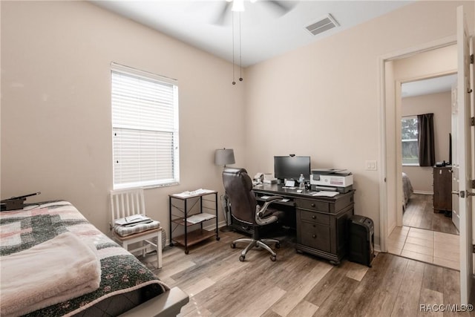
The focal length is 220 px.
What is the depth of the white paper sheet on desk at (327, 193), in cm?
254.7
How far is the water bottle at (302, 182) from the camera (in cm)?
302.5
